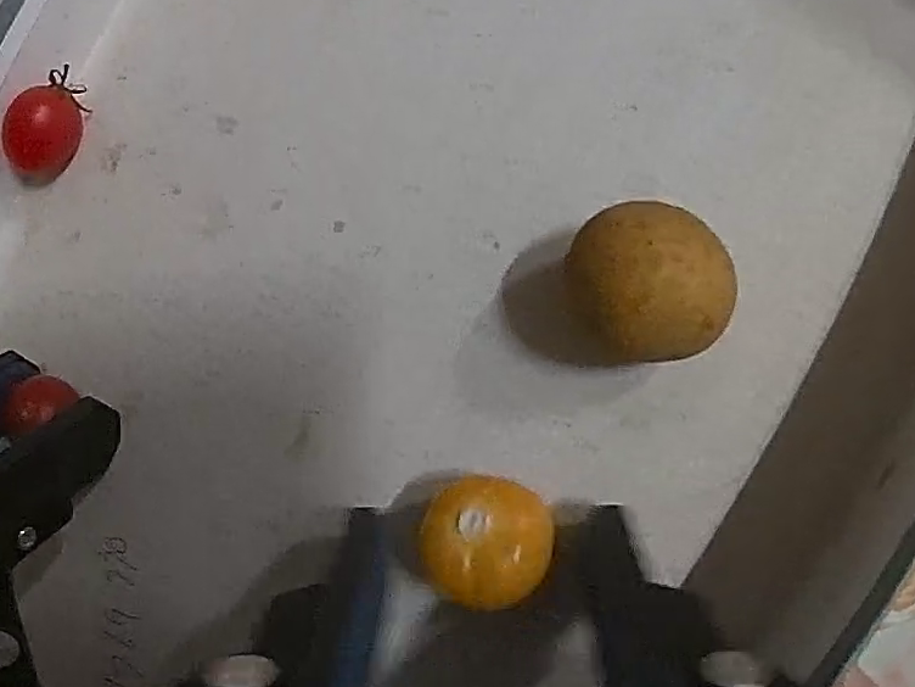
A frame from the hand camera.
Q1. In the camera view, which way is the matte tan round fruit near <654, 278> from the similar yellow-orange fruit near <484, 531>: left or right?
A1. right

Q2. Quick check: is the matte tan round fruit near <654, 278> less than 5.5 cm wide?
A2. Yes

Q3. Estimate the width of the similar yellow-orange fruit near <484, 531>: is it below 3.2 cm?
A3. Yes

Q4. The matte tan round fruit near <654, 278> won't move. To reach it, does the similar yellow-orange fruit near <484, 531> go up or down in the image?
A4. up

